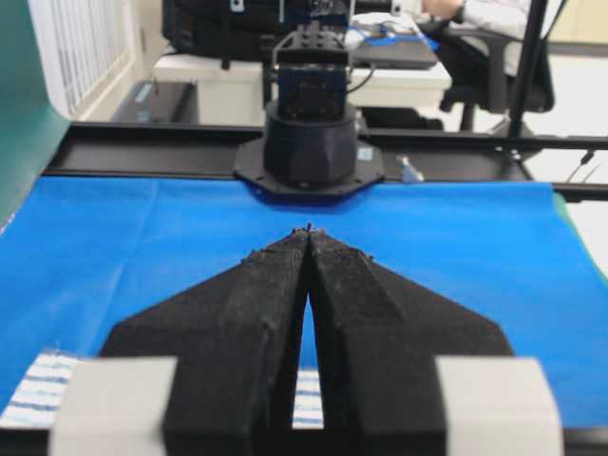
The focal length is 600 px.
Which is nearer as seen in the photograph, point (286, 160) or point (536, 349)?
point (536, 349)

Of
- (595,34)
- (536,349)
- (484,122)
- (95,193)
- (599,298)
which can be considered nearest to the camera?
(536,349)

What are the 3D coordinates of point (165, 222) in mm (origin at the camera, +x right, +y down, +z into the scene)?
(-159, -2, 755)

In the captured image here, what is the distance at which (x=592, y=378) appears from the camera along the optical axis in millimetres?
523

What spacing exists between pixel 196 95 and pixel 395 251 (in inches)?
38.95

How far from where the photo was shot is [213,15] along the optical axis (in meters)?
1.45

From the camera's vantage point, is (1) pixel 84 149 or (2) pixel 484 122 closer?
(1) pixel 84 149

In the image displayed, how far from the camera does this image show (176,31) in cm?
150.7

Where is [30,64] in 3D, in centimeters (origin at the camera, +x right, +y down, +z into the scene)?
(-37.0, -22.6, 84.8)

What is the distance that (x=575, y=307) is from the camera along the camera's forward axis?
1.991ft

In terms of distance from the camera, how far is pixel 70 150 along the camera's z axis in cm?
93.8

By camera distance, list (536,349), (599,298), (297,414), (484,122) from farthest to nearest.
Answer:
(484,122) > (599,298) > (536,349) > (297,414)

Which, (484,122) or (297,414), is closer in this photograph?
(297,414)

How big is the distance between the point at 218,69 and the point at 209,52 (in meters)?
0.06

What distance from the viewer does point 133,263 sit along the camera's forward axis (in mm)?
678

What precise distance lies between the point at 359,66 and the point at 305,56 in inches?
27.53

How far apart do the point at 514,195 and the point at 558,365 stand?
0.984ft

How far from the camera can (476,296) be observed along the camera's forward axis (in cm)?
62.2

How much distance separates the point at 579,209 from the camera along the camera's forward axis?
78.4 centimetres

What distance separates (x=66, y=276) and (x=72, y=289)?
0.085 ft

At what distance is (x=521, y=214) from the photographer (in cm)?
75.9

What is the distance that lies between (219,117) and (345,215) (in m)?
0.85

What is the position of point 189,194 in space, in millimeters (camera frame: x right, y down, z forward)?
(-140, -41, 816)
